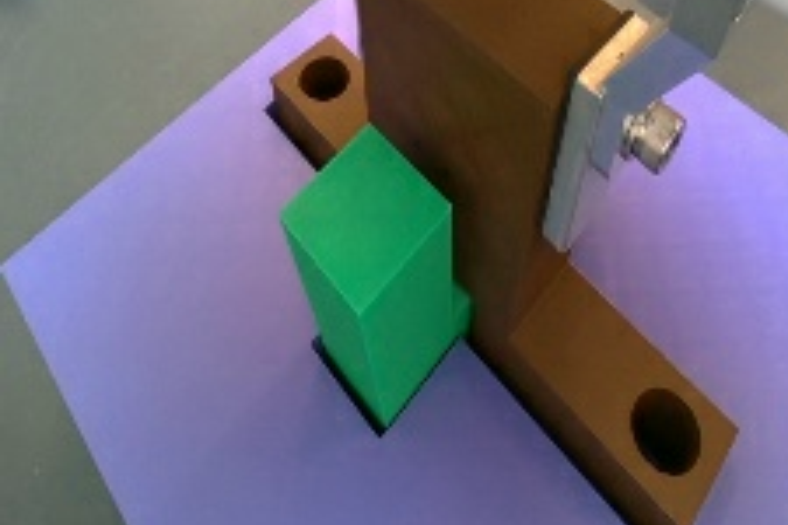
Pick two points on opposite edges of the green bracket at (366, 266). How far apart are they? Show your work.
Actual size ≈ 6.1 cm
Opposite edges: (297, 197), (448, 348)
Apparent size = sqrt((448 - 297)^2 + (348 - 197)^2) = 214 px
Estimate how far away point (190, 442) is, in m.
0.16
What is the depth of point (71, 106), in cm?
29.9
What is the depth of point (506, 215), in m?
0.14
